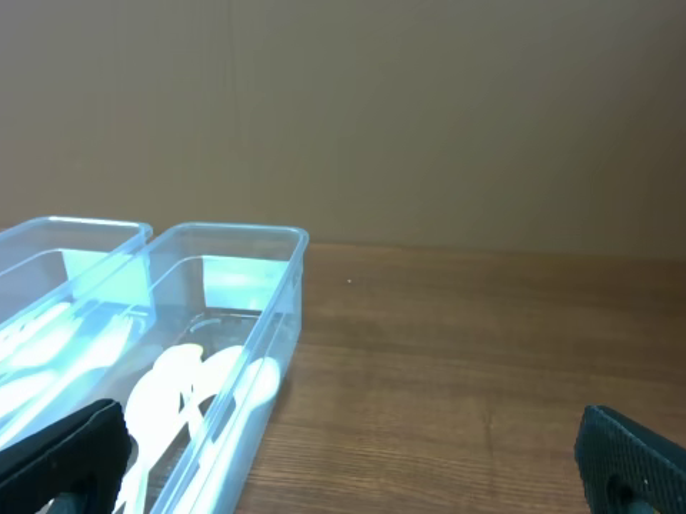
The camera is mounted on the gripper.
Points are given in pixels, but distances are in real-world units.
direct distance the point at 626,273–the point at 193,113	57.8cm.
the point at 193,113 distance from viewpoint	59.3cm.
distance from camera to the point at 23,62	59.2cm.
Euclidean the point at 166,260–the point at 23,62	38.6cm.
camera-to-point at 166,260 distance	43.1cm.
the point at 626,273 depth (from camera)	56.1cm.
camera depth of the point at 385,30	51.9cm.
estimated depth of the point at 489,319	47.1cm.
